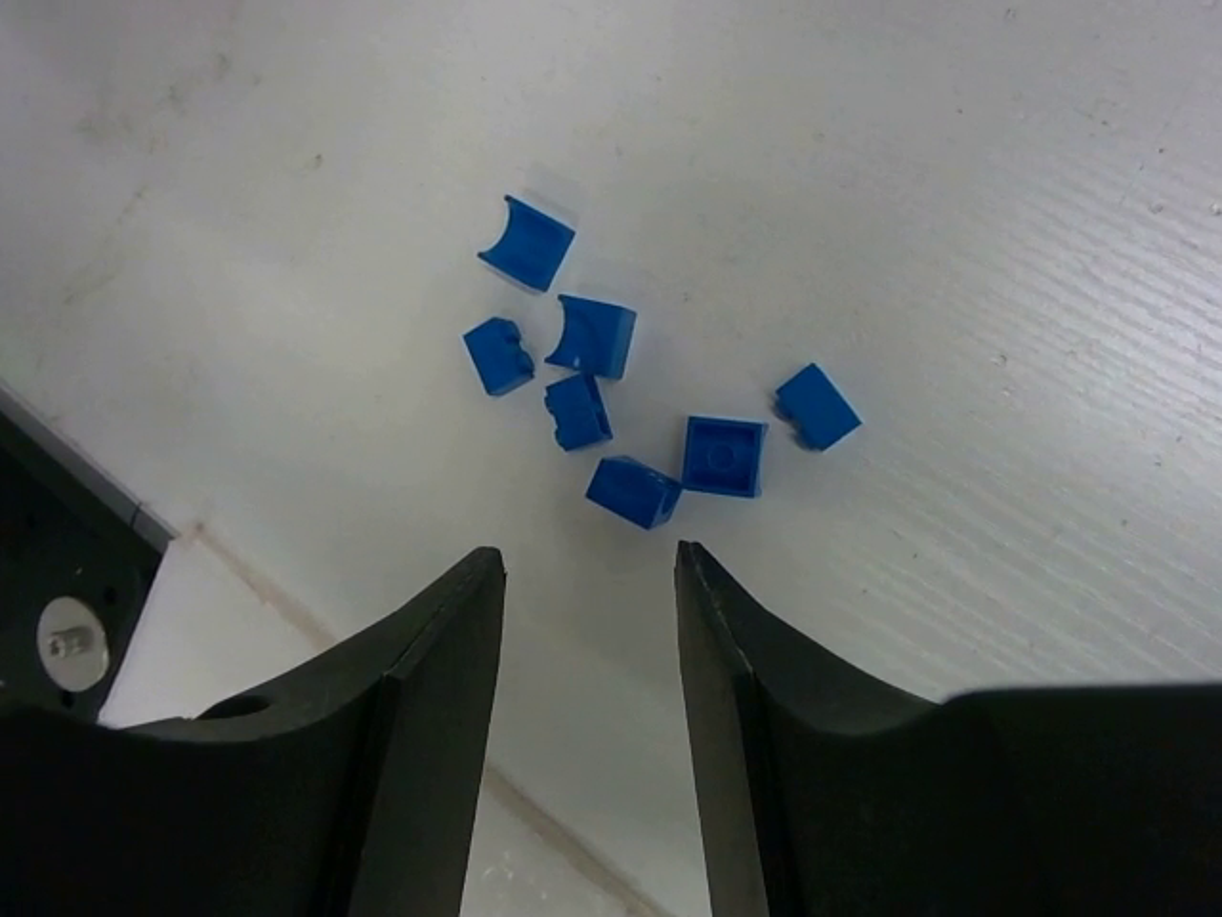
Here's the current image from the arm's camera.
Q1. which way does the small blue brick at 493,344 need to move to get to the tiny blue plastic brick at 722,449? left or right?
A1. Right

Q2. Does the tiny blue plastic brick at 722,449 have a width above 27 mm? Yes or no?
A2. No

